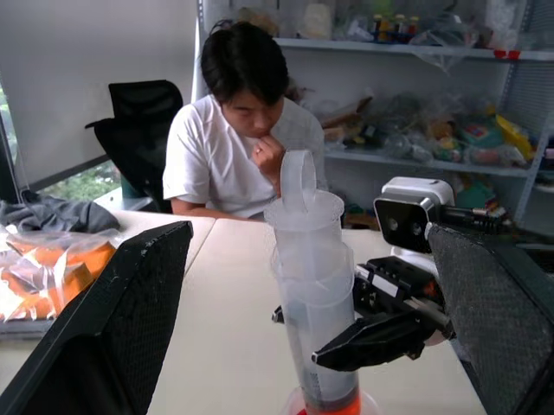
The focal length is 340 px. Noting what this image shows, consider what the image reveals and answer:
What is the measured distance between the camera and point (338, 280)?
0.171 m

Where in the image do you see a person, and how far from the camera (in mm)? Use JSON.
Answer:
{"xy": [232, 143], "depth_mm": 921}

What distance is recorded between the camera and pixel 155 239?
0.080 metres

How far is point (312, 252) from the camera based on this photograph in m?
0.162

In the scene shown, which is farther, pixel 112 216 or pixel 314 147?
pixel 314 147

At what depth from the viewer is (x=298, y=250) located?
0.534ft

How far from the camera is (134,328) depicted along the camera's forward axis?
66 millimetres

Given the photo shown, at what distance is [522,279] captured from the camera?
0.210ft

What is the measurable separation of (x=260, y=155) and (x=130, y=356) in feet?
2.565

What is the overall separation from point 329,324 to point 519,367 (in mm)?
121

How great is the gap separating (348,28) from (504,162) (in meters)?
0.896

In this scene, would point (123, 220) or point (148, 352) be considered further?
point (123, 220)

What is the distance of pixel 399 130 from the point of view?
1637 millimetres

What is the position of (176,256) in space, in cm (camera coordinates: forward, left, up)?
(8.9, 2.6, -1.2)

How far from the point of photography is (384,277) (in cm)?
22.7

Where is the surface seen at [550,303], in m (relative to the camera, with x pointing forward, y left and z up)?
(0.059, -0.048, -0.017)

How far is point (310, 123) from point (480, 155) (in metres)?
0.934

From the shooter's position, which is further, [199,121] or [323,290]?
[199,121]
